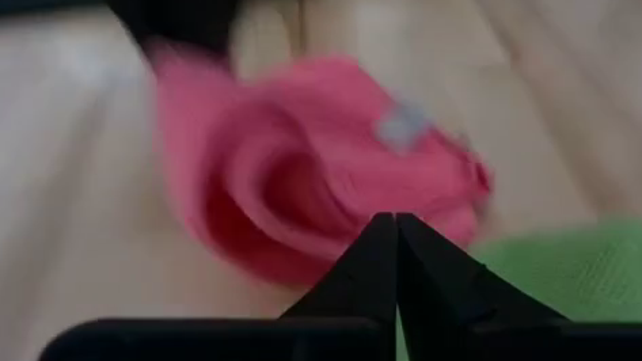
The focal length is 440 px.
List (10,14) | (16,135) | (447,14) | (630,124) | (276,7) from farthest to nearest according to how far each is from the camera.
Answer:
(10,14), (276,7), (447,14), (16,135), (630,124)

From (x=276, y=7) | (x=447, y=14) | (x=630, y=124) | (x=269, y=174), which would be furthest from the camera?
(x=276, y=7)

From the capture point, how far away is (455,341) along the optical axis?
0.199 feet

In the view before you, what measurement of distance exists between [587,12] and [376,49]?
162 mm

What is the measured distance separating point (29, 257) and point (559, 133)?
27.5 centimetres

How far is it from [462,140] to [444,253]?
0.165 m

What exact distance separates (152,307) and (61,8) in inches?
14.04

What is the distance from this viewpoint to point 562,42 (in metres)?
0.283

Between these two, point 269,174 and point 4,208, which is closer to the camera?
point 269,174

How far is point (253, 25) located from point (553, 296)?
1.020ft

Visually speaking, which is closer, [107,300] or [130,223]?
[107,300]

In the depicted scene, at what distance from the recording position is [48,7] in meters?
0.421

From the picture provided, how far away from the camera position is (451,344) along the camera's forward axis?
0.062 m

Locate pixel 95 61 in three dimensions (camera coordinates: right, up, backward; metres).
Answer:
(-0.174, 0.093, -0.354)

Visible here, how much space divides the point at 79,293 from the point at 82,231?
3.8 centimetres

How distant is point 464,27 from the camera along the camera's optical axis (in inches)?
12.36

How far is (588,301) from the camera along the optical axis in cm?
12.4

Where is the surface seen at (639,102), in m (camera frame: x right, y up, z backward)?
(0.183, 0.044, -0.232)

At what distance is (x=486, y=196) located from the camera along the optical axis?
20.3cm

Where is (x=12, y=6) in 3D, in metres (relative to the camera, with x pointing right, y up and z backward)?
(-0.282, 0.161, -0.422)

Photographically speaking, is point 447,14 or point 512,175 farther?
point 447,14

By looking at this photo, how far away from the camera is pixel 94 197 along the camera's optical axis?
246 mm

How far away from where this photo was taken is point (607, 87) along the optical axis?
24.4 cm
